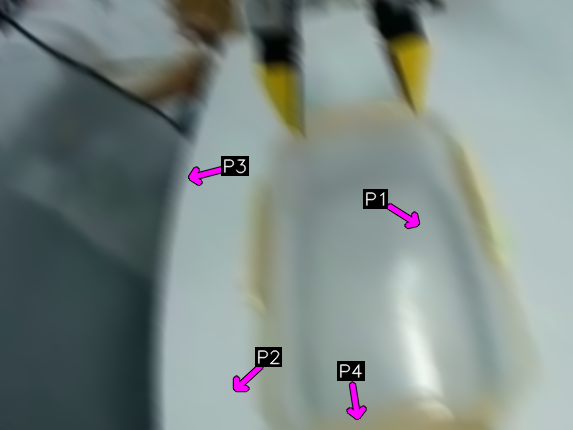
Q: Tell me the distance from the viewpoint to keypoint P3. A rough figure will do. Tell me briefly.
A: 365 mm.
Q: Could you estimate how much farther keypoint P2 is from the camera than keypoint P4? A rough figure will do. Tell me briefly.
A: Something like 69 mm.
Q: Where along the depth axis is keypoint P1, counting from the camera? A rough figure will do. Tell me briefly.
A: Estimated at 201 mm.
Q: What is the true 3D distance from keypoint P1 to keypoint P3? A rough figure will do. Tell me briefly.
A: 238 mm
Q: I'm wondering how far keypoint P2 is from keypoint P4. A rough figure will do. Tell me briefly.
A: Around 96 mm, point to point.
